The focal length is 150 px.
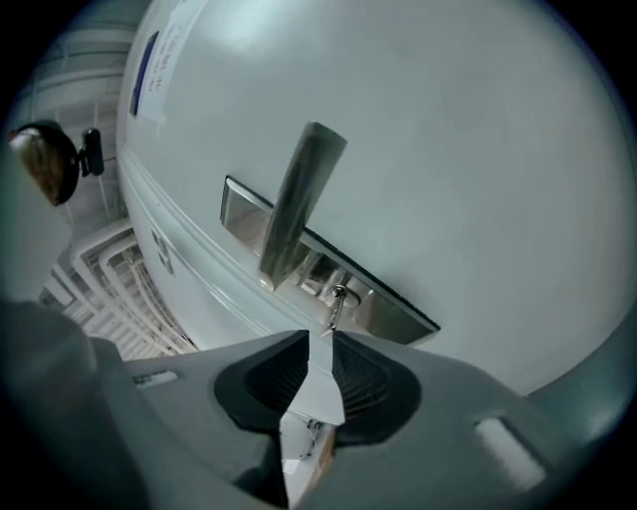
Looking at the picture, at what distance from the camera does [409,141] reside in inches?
3.36

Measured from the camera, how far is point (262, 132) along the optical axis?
11.9 cm

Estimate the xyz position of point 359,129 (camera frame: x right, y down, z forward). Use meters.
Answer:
(0.031, -0.095, 0.094)

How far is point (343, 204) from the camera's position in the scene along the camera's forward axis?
127 mm

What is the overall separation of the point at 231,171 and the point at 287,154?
0.08 meters

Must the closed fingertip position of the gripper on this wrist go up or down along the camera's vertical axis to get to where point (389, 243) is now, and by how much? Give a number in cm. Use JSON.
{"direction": "up", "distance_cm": 6.3}

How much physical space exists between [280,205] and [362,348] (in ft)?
0.30

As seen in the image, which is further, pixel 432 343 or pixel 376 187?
pixel 432 343

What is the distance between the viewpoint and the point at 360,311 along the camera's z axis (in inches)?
6.49

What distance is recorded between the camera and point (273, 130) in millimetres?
115

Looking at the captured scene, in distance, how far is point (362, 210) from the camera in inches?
4.85

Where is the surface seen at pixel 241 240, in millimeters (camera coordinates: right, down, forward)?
(-104, -18, 188)

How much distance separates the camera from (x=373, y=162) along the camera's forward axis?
10.2 centimetres

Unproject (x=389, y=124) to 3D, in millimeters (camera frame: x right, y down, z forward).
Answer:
(51, -95, 84)

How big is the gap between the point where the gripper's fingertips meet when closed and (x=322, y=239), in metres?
0.08

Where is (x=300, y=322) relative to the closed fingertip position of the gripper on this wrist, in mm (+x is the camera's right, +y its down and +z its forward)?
(-24, 55, 120)

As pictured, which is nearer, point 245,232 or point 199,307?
point 245,232

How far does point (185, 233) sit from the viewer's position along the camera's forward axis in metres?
0.24

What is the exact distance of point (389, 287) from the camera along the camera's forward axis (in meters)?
0.14

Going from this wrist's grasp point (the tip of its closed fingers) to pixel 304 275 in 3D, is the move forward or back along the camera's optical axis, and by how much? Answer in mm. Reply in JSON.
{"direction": "forward", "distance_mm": 60}

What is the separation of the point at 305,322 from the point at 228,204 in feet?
0.66

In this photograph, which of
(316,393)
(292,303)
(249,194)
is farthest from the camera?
(316,393)

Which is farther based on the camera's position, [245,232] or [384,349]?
[245,232]

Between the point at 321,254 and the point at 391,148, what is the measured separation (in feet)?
0.35

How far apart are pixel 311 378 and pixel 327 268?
39.6 cm

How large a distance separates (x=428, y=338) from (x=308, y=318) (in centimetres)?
17.4

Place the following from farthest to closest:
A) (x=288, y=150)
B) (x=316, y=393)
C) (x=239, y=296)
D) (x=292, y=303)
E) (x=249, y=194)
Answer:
(x=316, y=393) > (x=239, y=296) > (x=292, y=303) > (x=249, y=194) > (x=288, y=150)
